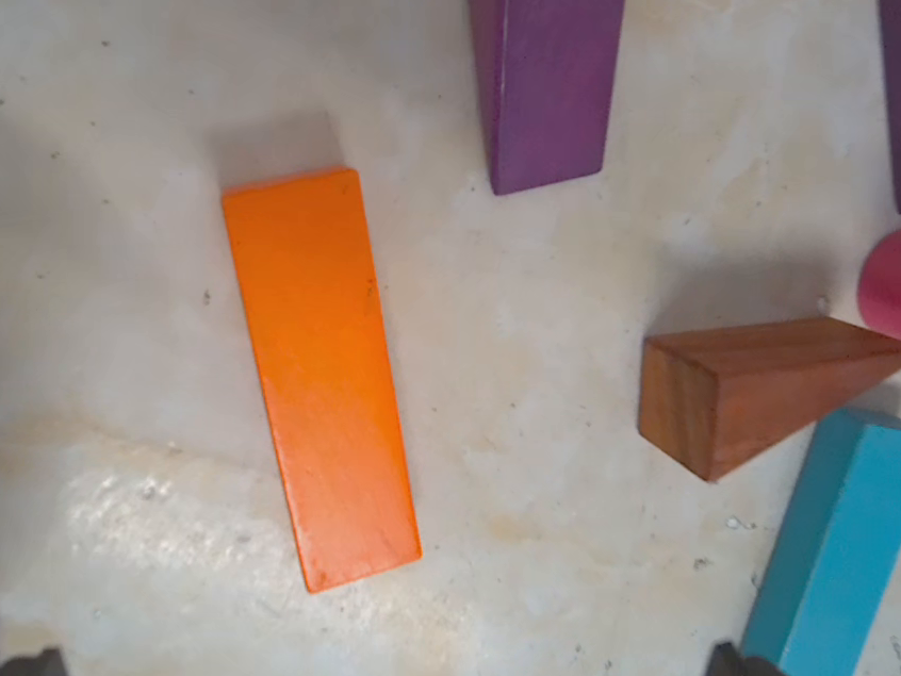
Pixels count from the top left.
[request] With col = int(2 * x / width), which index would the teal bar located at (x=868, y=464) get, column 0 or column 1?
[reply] Column 1.
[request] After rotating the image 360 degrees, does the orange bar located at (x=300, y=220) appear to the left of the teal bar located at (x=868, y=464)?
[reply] Yes.
